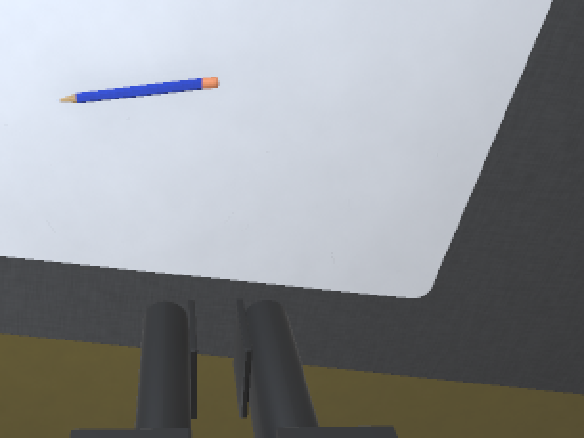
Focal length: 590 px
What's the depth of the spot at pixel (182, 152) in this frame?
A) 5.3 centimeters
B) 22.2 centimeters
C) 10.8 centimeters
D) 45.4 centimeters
D) 45.4 centimeters

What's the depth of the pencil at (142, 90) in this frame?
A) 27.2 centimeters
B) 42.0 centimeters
B) 42.0 centimeters

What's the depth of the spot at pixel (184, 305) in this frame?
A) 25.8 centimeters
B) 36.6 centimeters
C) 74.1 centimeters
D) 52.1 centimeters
D) 52.1 centimeters

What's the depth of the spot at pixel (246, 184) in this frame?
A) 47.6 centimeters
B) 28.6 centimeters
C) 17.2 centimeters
A) 47.6 centimeters

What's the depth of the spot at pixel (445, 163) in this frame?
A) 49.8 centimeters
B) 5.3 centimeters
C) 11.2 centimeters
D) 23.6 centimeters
A) 49.8 centimeters

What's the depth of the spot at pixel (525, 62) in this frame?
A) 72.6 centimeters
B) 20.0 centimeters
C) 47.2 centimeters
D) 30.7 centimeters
C) 47.2 centimeters

